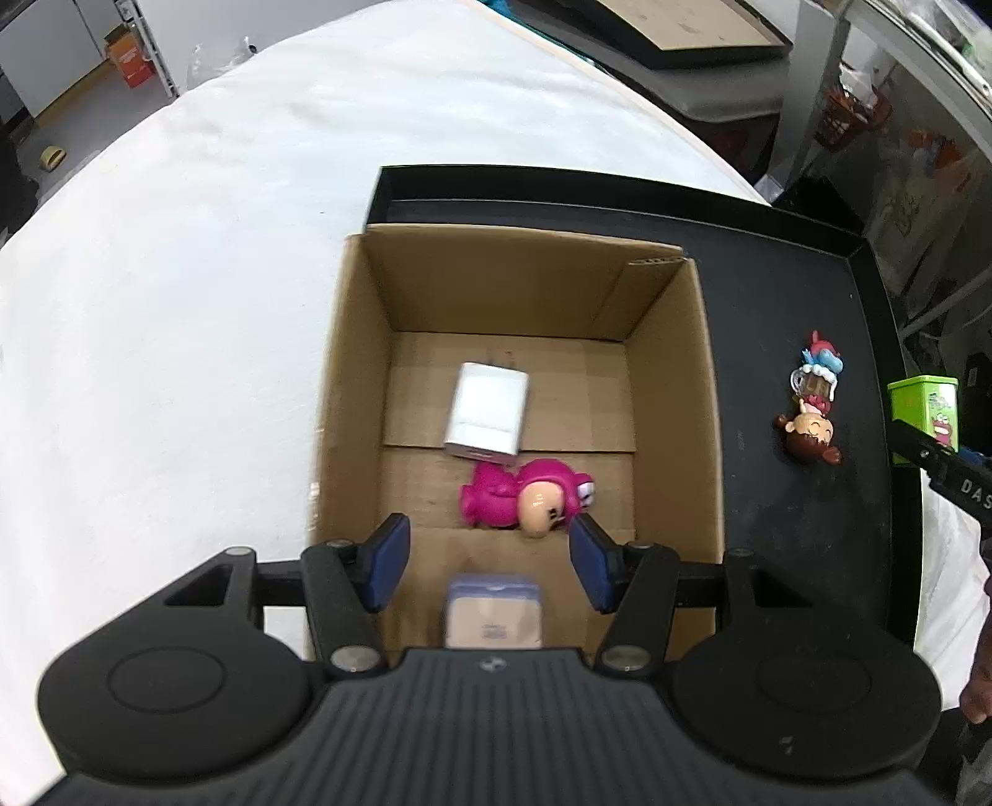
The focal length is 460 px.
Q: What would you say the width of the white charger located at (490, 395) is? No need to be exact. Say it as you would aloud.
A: four centimetres
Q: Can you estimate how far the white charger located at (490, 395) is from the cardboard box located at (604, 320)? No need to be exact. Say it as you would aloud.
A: eight centimetres
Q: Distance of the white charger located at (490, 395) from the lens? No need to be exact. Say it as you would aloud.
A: twenty-four centimetres
